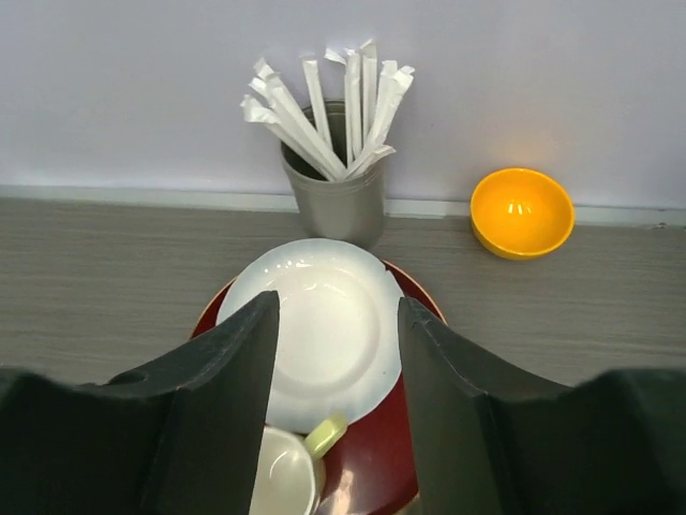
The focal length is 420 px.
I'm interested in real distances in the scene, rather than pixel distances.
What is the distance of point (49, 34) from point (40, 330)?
0.342 m

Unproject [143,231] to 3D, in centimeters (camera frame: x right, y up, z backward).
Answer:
(-27.3, 3.5, -56.7)

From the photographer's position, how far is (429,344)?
9.7cm

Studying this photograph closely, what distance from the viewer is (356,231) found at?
18.64 inches

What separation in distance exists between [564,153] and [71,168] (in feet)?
2.112

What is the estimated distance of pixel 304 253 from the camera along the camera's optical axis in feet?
1.588

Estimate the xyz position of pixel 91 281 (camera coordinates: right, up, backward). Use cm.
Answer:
(-32.9, -3.2, -54.0)

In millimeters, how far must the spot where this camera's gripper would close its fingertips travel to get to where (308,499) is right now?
235

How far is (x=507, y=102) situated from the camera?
40.7 centimetres

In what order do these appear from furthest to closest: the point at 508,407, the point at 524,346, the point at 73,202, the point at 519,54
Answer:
the point at 73,202 → the point at 524,346 → the point at 519,54 → the point at 508,407

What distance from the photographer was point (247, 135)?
49.0 cm

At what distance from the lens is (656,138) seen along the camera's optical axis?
42.7 cm

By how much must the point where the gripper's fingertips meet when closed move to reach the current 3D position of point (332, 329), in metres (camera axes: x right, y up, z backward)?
(-0.010, -0.063, -0.317)

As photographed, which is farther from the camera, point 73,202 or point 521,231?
point 73,202

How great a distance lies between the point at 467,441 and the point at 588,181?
20.64 inches

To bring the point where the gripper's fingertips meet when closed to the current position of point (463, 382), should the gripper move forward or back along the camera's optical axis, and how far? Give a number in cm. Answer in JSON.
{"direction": "back", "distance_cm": 7.6}

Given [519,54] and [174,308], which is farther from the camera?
[174,308]

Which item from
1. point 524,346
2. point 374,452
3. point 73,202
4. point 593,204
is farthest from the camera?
point 73,202

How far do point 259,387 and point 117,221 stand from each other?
21.70 inches

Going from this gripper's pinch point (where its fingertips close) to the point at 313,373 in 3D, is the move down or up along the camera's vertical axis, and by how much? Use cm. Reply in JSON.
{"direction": "down", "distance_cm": 10.4}

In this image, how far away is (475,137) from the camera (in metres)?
0.454

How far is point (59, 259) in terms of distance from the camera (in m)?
0.559

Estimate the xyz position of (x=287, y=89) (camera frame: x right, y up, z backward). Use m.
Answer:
(-0.057, 0.168, -0.420)

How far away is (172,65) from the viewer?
0.408 m

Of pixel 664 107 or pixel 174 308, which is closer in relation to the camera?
pixel 664 107

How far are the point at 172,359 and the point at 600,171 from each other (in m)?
0.527

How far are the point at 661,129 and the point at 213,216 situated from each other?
20.55 inches
